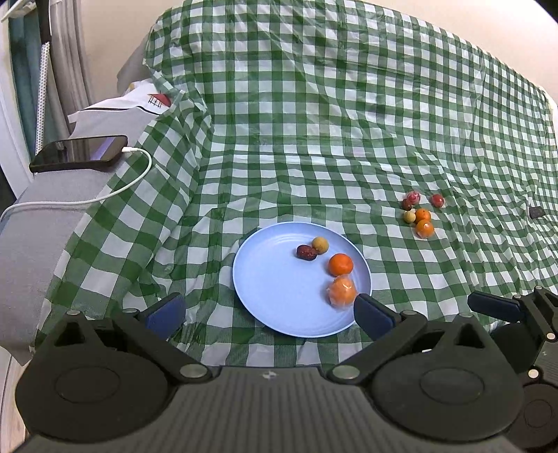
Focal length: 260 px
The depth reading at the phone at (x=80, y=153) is 29 centimeters.
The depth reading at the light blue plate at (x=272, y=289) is 36 centimeters.
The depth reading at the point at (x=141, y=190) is 34 centimeters.
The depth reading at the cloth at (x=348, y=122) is 63 centimeters.
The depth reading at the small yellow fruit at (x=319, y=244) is 40 centimeters.
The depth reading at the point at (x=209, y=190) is 50 centimeters.
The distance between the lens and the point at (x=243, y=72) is 57 centimeters.
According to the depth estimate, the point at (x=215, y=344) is 28 centimeters from the camera.
